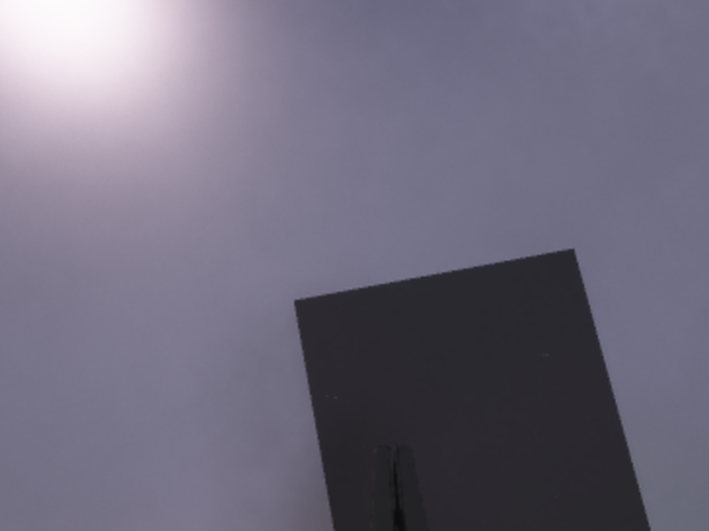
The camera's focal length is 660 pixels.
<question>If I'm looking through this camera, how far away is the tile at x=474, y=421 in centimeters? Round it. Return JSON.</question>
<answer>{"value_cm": 20}</answer>
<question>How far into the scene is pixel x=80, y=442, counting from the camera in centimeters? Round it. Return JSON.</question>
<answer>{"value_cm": 20}</answer>
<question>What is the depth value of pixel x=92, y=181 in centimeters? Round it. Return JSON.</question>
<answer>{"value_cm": 22}</answer>
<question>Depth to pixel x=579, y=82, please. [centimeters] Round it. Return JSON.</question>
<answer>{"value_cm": 23}</answer>
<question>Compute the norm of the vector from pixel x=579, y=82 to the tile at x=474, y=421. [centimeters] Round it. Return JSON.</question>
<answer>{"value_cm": 12}</answer>
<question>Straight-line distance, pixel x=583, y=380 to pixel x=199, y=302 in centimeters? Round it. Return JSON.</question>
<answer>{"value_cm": 12}</answer>
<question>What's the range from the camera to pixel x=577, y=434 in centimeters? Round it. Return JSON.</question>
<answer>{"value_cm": 20}</answer>
